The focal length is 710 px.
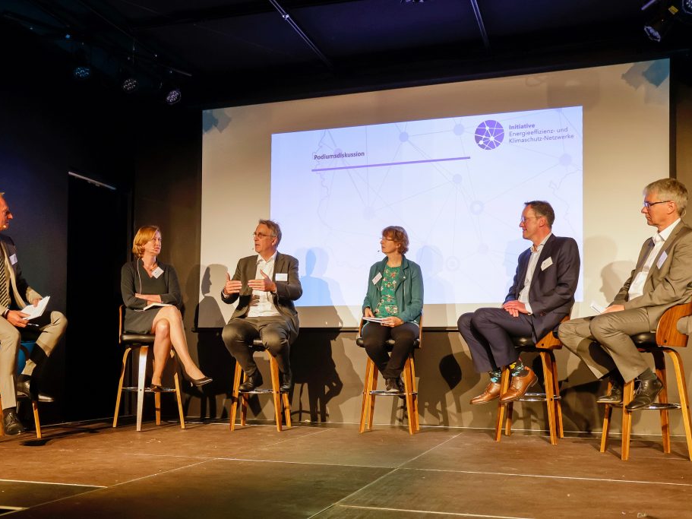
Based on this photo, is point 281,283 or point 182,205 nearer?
point 281,283

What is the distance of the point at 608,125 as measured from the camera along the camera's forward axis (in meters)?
5.05

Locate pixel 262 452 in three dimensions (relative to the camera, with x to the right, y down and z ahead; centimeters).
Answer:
(-44, 102, 376)

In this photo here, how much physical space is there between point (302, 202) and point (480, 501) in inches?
140

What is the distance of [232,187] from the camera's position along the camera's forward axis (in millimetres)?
5949

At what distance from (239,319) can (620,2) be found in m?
3.35

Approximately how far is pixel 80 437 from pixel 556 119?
12.7 ft

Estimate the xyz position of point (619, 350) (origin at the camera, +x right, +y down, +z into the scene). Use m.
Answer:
(1.38, 0.46, 3.61)

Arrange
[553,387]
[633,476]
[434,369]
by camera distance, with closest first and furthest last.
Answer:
1. [633,476]
2. [553,387]
3. [434,369]

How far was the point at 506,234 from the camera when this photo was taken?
5.19 meters

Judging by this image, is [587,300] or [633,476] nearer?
[633,476]

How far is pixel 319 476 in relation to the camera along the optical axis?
3.02m

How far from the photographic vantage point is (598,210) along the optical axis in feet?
16.4

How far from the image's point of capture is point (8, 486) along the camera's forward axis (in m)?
2.75

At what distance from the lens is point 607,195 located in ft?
16.4

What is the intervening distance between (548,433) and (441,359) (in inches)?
35.7

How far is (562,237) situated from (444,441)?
1427mm

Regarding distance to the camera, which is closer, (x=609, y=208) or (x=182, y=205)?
(x=609, y=208)

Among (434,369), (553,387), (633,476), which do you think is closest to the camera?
(633,476)

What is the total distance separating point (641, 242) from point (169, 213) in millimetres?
3756

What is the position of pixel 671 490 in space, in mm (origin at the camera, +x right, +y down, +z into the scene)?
(1249, 887, 2759)

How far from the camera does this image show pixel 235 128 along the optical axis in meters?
6.02

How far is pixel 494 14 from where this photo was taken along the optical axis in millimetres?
4957
